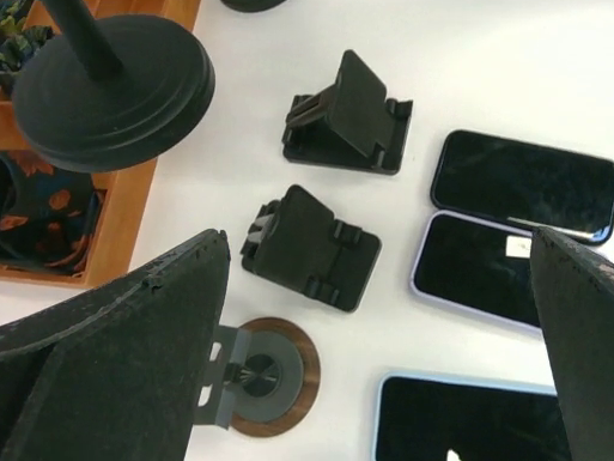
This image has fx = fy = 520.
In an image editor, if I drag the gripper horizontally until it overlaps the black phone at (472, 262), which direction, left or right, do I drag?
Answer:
Right.
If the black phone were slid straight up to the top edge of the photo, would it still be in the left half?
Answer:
No.
